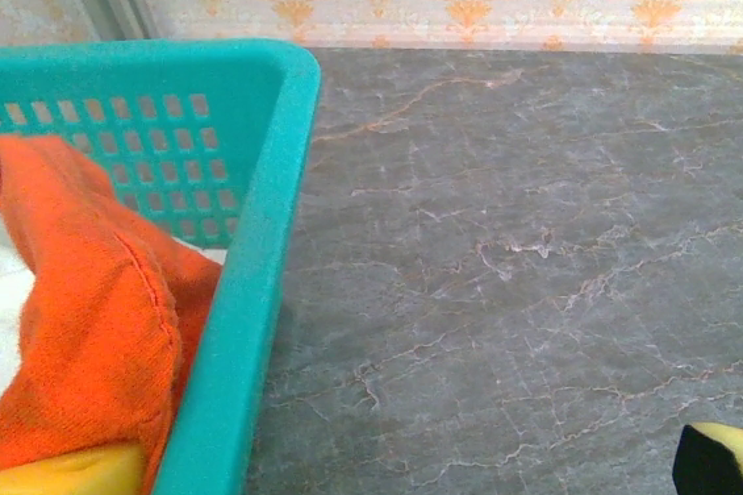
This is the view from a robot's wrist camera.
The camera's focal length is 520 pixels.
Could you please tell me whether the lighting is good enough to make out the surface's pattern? Yes, the lighting is bright enough to show the pale veins running across the surface.
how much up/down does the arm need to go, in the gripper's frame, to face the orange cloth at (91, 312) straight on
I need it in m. 0.023 meters up
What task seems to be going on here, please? It may involve putting items into a container or taking them out, though a single photo doesn't make that certain.
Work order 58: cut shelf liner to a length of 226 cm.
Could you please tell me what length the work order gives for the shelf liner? 226 cm
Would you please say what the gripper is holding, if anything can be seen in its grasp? No grasp is clearly visible, as only a black and yellow shape shows at the lower right edge, so I can't tell if anything is held.
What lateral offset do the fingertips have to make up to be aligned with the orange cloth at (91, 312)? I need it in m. 0.060 meters left
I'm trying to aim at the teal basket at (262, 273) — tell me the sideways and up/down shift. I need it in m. 0.036 meters left; 0.019 meters up
